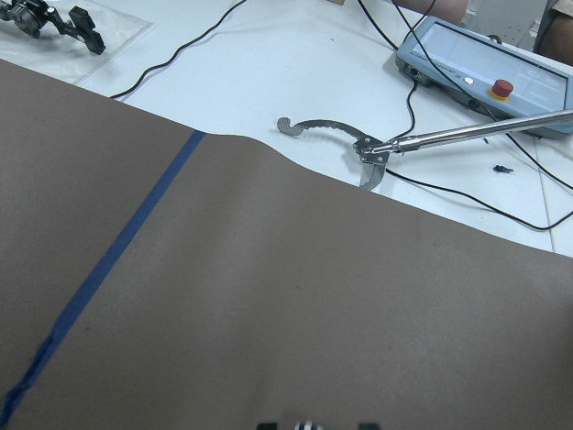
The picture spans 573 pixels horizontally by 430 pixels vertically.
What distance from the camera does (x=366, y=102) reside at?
64.0cm

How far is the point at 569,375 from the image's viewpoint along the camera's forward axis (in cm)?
28.8

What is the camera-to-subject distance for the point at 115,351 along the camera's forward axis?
0.237 meters

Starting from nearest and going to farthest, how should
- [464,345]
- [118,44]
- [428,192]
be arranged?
[464,345], [428,192], [118,44]

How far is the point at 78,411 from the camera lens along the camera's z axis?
21.5cm

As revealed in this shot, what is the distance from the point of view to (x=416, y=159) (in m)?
0.573

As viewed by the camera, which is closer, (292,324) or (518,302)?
(292,324)

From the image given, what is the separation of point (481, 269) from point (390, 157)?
0.850 ft

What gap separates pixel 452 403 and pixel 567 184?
485 mm

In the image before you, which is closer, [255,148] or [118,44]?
[255,148]

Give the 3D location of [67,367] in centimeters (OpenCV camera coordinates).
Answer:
(-11.7, 8.1, 22.7)

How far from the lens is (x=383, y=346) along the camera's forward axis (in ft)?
0.897

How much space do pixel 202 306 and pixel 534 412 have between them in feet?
0.718

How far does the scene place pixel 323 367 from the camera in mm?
256

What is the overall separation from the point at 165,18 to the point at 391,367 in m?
0.631

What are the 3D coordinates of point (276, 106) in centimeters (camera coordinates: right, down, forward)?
(-1.4, -14.9, 58.9)

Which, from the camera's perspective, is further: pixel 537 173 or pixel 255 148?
pixel 537 173

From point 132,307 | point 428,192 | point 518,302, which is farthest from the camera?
point 428,192

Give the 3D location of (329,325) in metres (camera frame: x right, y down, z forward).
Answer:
(0.028, 0.071, 0.275)

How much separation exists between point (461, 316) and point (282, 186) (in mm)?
164

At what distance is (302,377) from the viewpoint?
25.0 cm

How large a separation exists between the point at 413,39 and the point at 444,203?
13.41 inches

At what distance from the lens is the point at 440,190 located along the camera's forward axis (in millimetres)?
544
